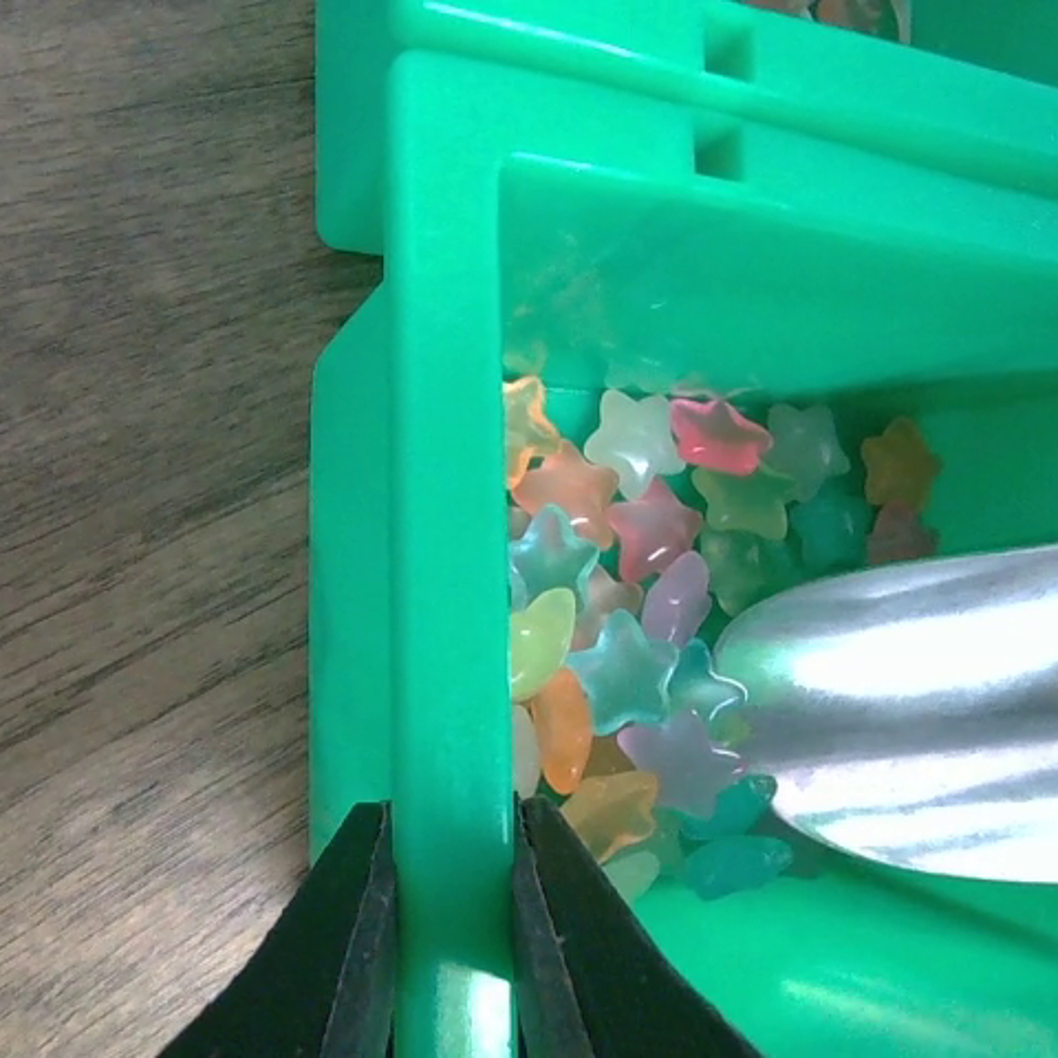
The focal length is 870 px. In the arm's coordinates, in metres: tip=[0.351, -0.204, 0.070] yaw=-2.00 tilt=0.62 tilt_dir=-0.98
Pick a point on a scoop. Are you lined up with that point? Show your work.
Scoop: pixel (948, 715)
Going straight down, the gripper lands at: (455, 851)
Gap right in the picture ≈ 0.098 m
Gap up in the picture ≈ 0.007 m
Picture right, in the arm's axes = (cos(yaw), sin(yaw)) = (cos(-2.00), sin(-2.00)) = (-0.416, -0.909)
Picture up, in the arm's axes = (-sin(yaw), cos(yaw)) = (0.909, -0.416)
Move = gap right × picture right + gap up × picture up = 0.098 × (-0.416, -0.909) + 0.007 × (0.909, -0.416) = (-0.034, -0.092) m
New position = tip + move = (0.351, -0.204) + (-0.034, -0.092) = (0.317, -0.296) m
Distance to move = √((-0.034)² + (-0.092)²) = 0.098 m
Lined up (within 0.02 m)? 0.098 ≥ 0.02, so no
